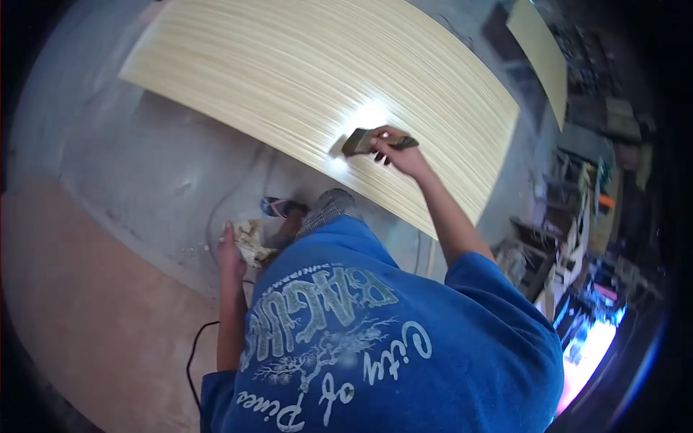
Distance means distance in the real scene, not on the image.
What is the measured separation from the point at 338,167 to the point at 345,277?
415 mm

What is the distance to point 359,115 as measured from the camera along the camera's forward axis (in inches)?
23.76

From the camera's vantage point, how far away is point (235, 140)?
1.258 metres

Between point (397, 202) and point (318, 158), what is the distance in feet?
0.931

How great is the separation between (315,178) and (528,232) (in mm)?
2186

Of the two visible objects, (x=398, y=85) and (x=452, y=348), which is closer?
(x=452, y=348)

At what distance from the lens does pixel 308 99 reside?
572 millimetres

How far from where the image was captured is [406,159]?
1.339 feet

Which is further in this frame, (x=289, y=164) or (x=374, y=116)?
(x=289, y=164)

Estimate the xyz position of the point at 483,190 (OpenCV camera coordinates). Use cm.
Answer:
(59.1, -12.0, 74.8)

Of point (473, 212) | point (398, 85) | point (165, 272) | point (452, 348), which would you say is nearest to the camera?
point (452, 348)

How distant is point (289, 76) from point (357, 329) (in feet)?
2.149

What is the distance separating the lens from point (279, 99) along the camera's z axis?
1.823ft

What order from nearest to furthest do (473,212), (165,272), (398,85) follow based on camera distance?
1. (398,85)
2. (473,212)
3. (165,272)

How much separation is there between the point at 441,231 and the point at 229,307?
45.3cm

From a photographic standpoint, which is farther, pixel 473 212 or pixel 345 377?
pixel 473 212

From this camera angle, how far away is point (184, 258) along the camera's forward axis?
1.208 metres

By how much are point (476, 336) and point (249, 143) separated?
4.714 feet

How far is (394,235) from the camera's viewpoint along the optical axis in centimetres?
153.8

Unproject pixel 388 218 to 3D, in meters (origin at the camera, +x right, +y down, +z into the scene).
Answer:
(0.349, -0.005, 1.495)

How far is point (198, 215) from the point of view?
1.243 m

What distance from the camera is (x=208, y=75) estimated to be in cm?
49.5

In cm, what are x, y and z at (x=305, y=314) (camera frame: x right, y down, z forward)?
(-3.8, 11.3, 24.4)
